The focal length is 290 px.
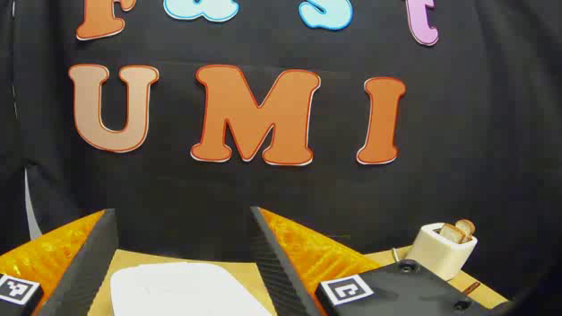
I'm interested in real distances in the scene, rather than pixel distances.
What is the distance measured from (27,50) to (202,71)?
0.666 metres

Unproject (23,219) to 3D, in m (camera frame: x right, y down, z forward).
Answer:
(-0.905, 0.343, 0.742)

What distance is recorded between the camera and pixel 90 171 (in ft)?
2.594

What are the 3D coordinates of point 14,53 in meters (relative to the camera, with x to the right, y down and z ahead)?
(-0.919, -0.382, 0.612)

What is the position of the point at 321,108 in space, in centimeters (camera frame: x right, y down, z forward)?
(12.4, -16.0, 84.7)

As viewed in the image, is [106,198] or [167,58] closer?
[167,58]

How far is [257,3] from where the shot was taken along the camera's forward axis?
2.446ft

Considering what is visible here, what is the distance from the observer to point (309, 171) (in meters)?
0.888

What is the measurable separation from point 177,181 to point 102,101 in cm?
37.4

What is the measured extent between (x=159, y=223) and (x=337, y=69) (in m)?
0.780

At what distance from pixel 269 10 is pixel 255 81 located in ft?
0.833

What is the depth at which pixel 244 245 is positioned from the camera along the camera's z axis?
91.9 centimetres

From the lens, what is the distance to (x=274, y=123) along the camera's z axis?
829 mm

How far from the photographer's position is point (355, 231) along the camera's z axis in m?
0.971

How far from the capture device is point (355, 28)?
816 millimetres

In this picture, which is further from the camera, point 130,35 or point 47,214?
point 47,214

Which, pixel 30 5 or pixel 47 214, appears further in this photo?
pixel 47 214

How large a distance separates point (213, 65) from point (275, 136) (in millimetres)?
298

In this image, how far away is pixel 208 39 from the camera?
0.745m

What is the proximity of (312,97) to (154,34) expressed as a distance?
0.524 m

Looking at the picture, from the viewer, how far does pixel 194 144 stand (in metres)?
0.811
